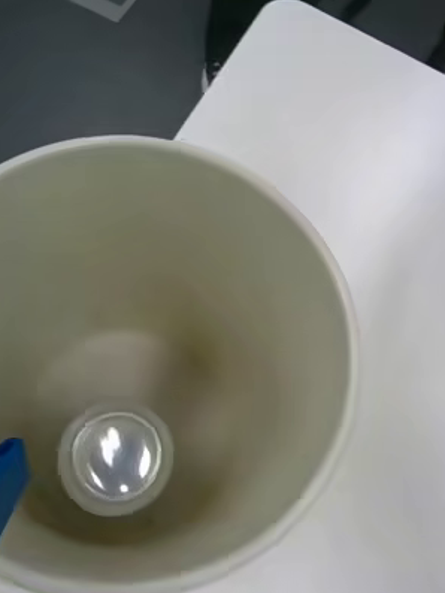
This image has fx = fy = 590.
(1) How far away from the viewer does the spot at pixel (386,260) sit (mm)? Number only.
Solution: 585
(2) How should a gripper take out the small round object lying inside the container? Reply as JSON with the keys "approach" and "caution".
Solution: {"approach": "Reach down through the open top and close gently around the object's sides.", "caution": "Avoid knocking the container's rim or wall on the way in and out."}
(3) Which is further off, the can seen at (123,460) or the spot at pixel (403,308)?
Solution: spot at pixel (403,308)
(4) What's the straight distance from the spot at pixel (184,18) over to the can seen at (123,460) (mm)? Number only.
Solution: 1514
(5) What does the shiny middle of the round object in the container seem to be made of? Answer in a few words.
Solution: Clear plastic or glass, perhaps metal
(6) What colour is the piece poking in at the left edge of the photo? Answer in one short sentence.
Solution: It is blue.
